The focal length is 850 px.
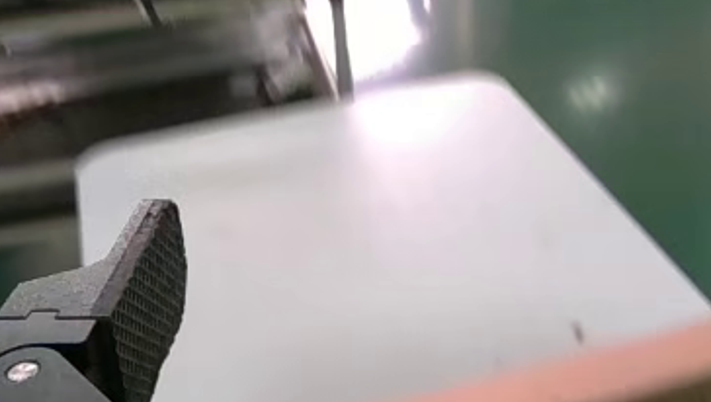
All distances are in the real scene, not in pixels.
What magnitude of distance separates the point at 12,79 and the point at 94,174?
0.881m

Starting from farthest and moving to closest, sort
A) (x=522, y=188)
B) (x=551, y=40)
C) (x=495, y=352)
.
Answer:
(x=551, y=40) → (x=522, y=188) → (x=495, y=352)

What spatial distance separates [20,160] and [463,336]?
1.091 meters

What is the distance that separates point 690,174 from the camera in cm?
209.8

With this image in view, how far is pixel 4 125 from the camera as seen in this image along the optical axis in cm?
168.9

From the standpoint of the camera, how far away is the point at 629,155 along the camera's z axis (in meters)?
2.182

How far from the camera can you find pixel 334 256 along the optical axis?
0.909 meters

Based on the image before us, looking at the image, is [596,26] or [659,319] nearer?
[659,319]

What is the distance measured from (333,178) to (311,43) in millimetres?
840

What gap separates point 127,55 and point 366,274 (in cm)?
116.2

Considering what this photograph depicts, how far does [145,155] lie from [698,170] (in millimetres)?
1522

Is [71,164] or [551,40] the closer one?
[71,164]

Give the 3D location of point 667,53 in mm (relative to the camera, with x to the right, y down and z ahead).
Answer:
(959, -454, 2563)

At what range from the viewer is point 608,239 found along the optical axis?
2.977ft

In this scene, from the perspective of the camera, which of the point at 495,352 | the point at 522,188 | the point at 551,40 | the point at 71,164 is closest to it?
the point at 495,352

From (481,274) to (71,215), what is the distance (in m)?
0.877

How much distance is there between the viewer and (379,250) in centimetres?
91.3

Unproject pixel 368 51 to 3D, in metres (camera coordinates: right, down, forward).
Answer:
(0.043, -0.471, 2.676)

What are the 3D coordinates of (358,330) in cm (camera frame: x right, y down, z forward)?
(0.4, 12.4, 82.1)

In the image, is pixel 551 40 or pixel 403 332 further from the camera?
pixel 551 40

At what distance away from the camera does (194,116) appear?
1687mm

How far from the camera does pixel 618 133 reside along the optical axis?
2257 mm

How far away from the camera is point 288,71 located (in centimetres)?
177.3
